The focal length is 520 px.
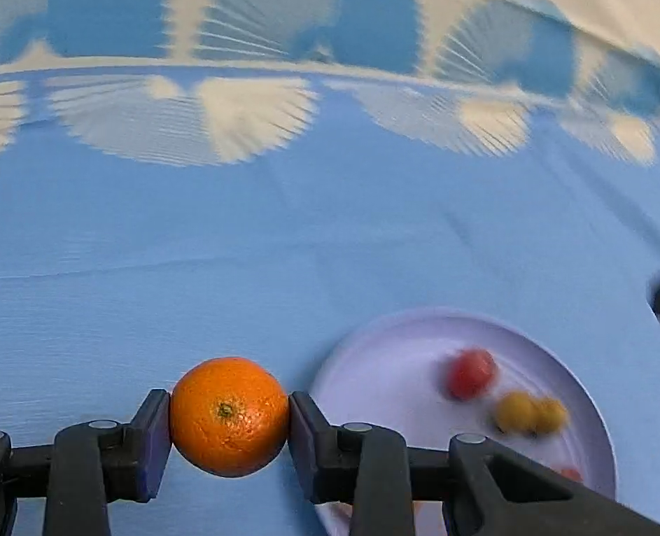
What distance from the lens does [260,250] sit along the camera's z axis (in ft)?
1.259

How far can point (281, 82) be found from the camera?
546 millimetres

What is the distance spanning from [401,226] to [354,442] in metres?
0.343

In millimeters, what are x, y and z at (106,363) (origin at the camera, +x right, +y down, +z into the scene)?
(-133, 58, 288)

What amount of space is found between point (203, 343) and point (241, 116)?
26.8 centimetres

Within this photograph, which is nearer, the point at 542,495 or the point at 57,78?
the point at 542,495

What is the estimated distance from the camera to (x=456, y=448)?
0.094 meters

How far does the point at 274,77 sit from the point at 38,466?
526 millimetres

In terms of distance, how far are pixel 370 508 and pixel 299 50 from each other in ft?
1.813

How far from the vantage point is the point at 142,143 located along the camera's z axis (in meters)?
0.444

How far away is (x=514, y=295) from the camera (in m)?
0.408

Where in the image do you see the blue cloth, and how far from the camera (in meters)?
[122,256], 0.352 meters

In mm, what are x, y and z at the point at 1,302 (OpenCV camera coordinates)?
(-217, 23, 297)

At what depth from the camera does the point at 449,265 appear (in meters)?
0.416

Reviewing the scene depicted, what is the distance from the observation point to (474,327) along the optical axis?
1.134 feet

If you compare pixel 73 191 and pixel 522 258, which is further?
pixel 522 258

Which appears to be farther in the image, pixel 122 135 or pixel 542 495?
pixel 122 135

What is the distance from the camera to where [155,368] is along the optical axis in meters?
0.296
